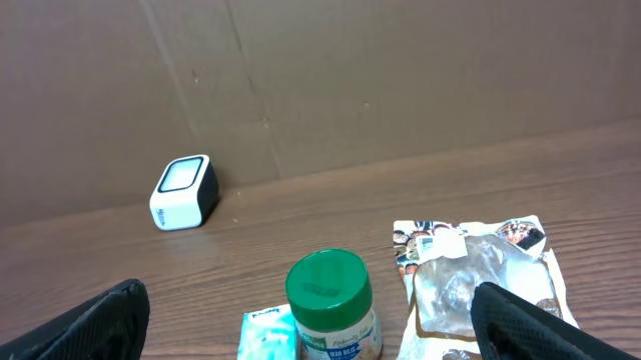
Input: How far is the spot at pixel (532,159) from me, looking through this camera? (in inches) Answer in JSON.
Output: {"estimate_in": 19.6}
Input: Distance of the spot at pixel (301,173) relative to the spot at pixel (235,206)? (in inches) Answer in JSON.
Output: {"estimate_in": 5.7}
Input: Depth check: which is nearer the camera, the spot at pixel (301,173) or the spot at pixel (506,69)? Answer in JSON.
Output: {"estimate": "spot at pixel (506,69)"}
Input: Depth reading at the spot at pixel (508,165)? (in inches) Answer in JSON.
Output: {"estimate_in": 19.7}
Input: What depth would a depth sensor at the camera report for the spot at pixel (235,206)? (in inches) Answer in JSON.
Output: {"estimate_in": 23.0}
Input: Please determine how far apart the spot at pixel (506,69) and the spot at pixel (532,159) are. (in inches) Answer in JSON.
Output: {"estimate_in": 6.0}
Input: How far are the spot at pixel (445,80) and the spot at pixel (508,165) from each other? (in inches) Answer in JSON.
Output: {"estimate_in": 6.7}
